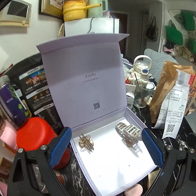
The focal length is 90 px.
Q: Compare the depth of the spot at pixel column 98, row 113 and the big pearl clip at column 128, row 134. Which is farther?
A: The spot at pixel column 98, row 113
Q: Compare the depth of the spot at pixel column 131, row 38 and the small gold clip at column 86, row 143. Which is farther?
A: The spot at pixel column 131, row 38
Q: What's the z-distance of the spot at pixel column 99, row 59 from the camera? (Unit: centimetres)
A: About 24.0 centimetres
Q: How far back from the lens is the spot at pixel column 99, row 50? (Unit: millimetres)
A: About 234 millimetres
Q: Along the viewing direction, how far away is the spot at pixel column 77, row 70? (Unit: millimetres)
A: About 227 millimetres
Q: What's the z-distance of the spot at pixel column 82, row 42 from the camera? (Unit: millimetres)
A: About 199 millimetres
